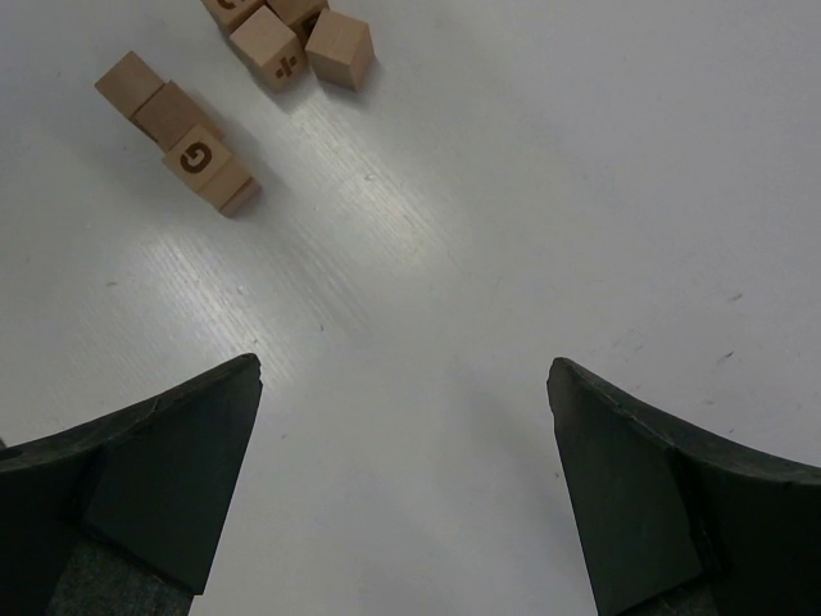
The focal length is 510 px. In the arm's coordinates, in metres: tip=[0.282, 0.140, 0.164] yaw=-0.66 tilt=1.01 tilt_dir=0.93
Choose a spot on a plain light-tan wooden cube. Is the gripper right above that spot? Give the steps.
Plain light-tan wooden cube: pixel (130, 84)
Going straight down, the gripper lands at: (423, 371)
Offset right in the picture ≈ -0.164 m
Offset up in the picture ≈ 0.160 m
Picture right, in the arm's axes = (cos(yaw), sin(yaw)) = (cos(-0.66), sin(-0.66)) = (0.790, -0.613)
Picture up, in the arm's axes = (-sin(yaw), cos(yaw)) = (0.613, 0.790)
Move = offset right × picture right + offset up × picture up = -0.164 × (0.790, -0.613) + 0.160 × (0.613, 0.790) = (-0.031, 0.227) m
Target = tip + move = (0.282, 0.140) + (-0.031, 0.227) = (0.251, 0.367) m
Distance to move = √((-0.031)² + 0.227²) = 0.229 m
Lined up (within 0.02 m)? 0.229 ≥ 0.02, so no
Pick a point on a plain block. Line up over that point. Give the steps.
Plain block: pixel (167, 118)
Going straight down, the gripper lands at: (423, 371)
Offset right in the picture ≈ -0.142 m
Offset up in the picture ≈ 0.139 m
Picture right, in the arm's axes = (cos(yaw), sin(yaw)) = (cos(-0.66), sin(-0.66)) = (0.790, -0.613)
Picture up, in the arm's axes = (-sin(yaw), cos(yaw)) = (0.613, 0.790)
Move = offset right × picture right + offset up × picture up = -0.142 × (0.790, -0.613) + 0.139 × (0.613, 0.790) = (-0.027, 0.197) m
Target = tip + move = (0.282, 0.140) + (-0.027, 0.197) = (0.255, 0.337) m
Distance to move = √((-0.027)² + 0.197²) = 0.199 m
Lined up before moving (within 0.02 m)? 0.199 ≥ 0.02, so no
